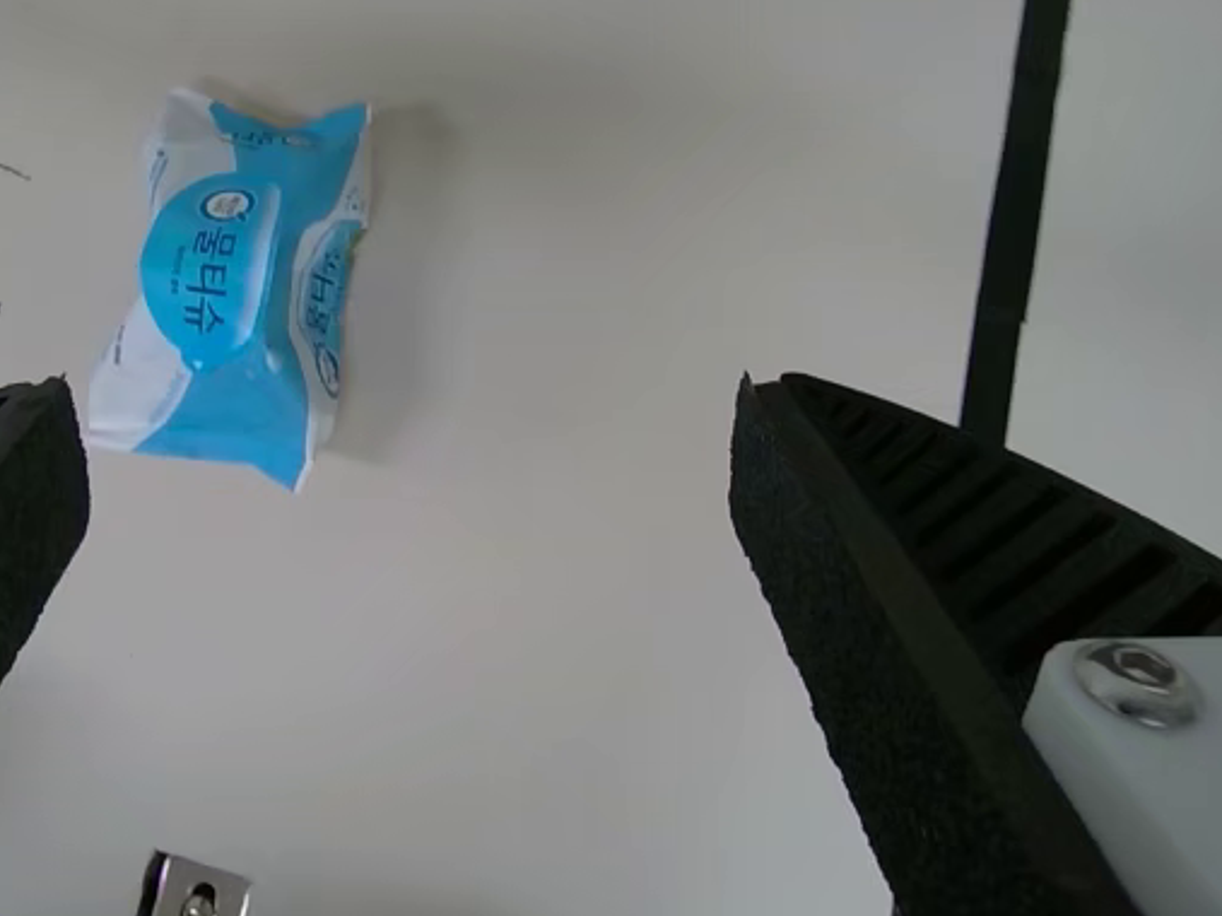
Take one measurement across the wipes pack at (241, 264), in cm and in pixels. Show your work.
Real size ≈ 12.7 cm
Opposite edges: (200, 455), (272, 125)
Size in the image = √((272 - 200)² + (455 - 125)²) = 338 px
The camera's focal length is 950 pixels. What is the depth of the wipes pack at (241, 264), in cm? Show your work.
Distance from the camera = focal length × real size / size in the image = 950 × 12.7 / 338 = 35.7 cm
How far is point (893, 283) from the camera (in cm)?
37.1
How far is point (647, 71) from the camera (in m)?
0.397
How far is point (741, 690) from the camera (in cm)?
34.2
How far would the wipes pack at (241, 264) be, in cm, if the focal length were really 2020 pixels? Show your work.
Distance from the camera = focal length × real size / size in the image = 2020 × 12.7 / 338 = 75.9 cm
